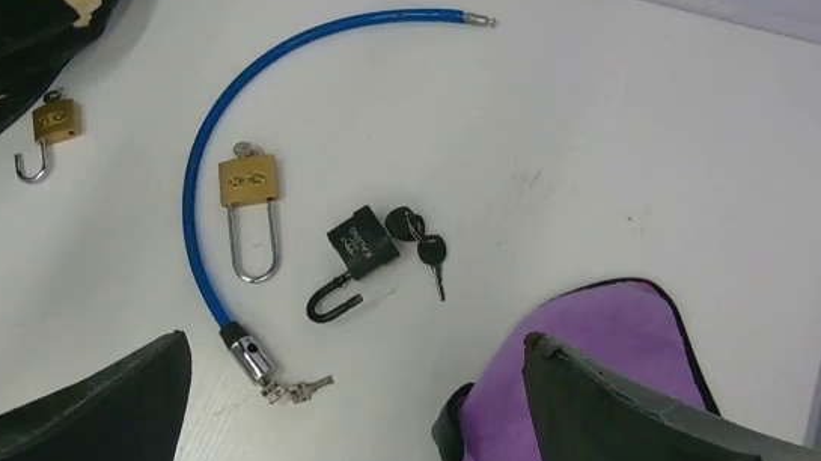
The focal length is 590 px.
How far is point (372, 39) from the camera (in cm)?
62.7
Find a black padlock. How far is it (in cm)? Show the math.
Pixel: (360, 241)
Opposite edges: (307, 312), (380, 224)
Apparent span = sqrt((380 - 307)**2 + (312 - 224)**2) = 114 px
Real span ~ 10.4 cm
Depth = focal length * real span / apparent span = 590 * 10.4 / 114 = 53.8 cm
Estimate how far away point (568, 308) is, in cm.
51.1
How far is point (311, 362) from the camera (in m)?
0.535
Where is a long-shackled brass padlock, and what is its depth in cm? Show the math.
Pixel: (247, 177)
Opposite edges: (246, 143), (256, 281)
Apparent span = sqrt((256 - 246)**2 + (281 - 143)**2) = 138 px
Real span ~ 14.2 cm
Depth = focal length * real span / apparent span = 590 * 14.2 / 138 = 60.7 cm
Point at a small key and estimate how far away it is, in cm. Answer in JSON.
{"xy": [431, 249], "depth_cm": 54.9}
